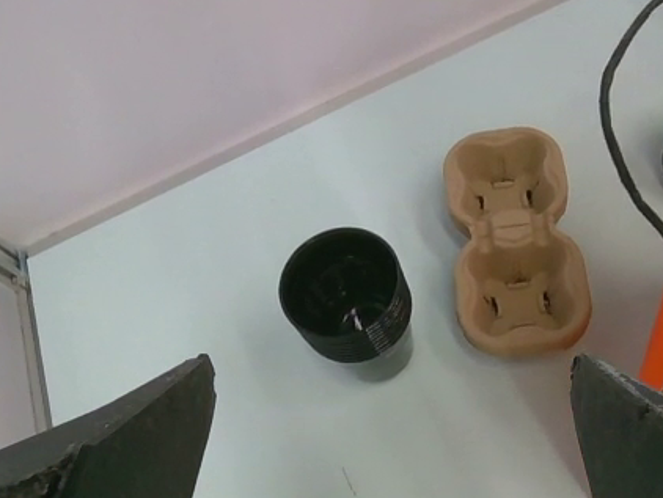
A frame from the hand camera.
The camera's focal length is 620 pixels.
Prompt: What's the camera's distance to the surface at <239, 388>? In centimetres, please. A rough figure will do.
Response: Roughly 57 centimetres.

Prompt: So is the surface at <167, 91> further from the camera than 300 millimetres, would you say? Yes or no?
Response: Yes.

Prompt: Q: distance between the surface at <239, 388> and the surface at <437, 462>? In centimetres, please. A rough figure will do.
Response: Roughly 20 centimetres.

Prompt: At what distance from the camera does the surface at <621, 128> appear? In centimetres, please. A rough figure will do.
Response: Roughly 60 centimetres.

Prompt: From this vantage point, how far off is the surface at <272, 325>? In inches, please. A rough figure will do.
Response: Roughly 23 inches.

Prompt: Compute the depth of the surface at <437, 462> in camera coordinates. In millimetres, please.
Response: Roughly 486 millimetres.

